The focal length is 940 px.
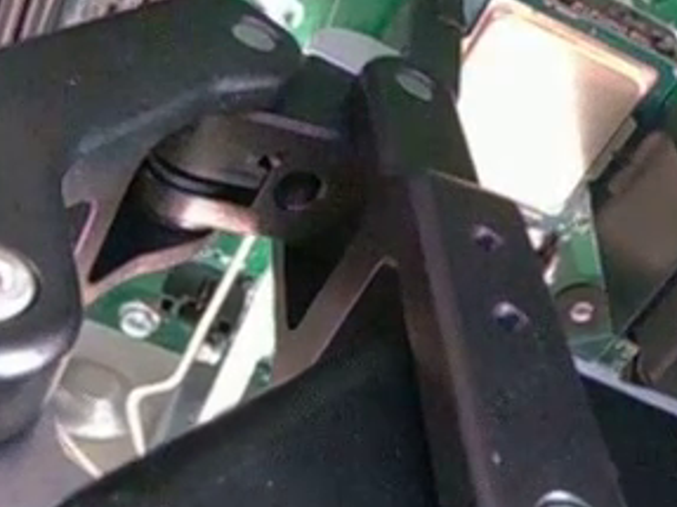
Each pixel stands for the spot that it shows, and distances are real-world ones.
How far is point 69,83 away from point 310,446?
0.04 metres

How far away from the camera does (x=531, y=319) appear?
83 mm

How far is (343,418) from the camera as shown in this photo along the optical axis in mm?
75

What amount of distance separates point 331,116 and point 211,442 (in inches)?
1.99

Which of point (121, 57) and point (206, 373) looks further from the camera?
point (206, 373)

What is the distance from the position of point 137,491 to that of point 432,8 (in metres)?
0.09

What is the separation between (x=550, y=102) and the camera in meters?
0.14

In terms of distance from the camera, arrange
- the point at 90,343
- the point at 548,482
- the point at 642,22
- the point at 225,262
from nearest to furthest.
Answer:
the point at 548,482
the point at 642,22
the point at 225,262
the point at 90,343

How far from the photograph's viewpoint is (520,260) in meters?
0.09

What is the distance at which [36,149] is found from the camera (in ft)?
0.27

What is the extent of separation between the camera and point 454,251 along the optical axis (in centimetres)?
8.6

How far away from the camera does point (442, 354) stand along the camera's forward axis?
0.08 metres

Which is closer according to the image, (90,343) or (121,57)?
(121,57)

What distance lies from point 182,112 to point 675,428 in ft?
0.19

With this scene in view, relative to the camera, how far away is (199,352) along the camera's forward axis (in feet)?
0.60

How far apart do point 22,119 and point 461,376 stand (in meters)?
0.04

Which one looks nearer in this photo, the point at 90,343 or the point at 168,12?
the point at 168,12

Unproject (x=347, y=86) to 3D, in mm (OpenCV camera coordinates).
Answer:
(1, -21, 115)

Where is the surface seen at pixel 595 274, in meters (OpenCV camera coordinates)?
(0.050, 0.004, 0.178)

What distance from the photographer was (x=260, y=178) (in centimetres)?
11.1

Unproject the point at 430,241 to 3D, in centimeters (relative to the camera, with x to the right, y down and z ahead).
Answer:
(0.9, -0.1, 8.6)

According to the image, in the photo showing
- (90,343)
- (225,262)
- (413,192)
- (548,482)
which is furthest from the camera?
(90,343)

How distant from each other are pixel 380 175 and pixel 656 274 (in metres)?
0.05
